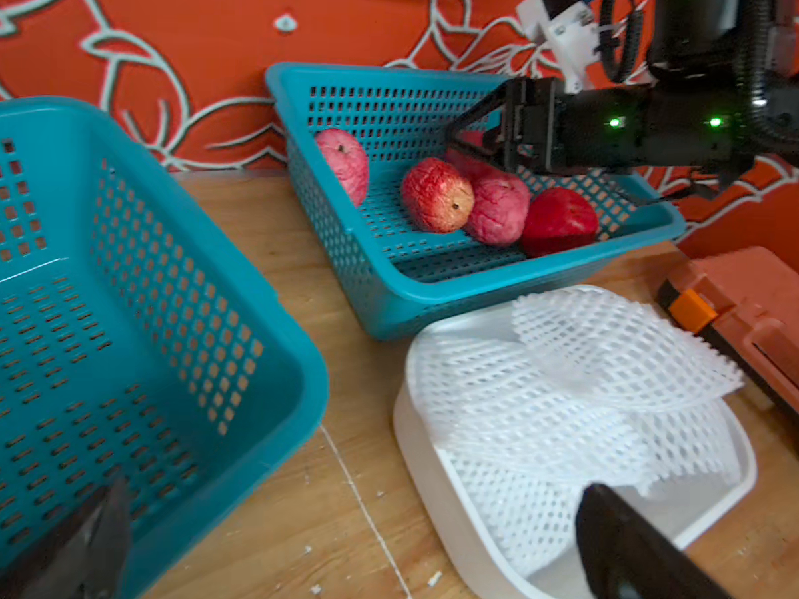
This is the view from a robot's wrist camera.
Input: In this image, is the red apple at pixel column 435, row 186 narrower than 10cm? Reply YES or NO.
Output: YES.
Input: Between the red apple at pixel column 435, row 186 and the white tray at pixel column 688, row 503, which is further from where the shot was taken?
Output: The red apple.
